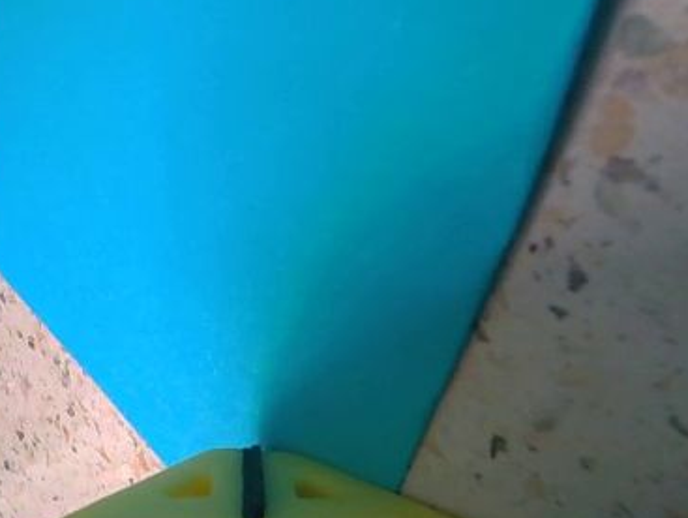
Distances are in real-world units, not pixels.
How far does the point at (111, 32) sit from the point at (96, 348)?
Approximately 5.3 centimetres.

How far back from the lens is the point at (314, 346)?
Approximately 8.3 centimetres.

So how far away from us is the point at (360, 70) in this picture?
Approximately 6.8 centimetres.

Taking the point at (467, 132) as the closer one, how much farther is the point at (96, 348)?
Approximately 5.6 centimetres.

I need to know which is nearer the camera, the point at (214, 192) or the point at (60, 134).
The point at (214, 192).

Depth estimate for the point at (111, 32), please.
Approximately 9.2 centimetres.

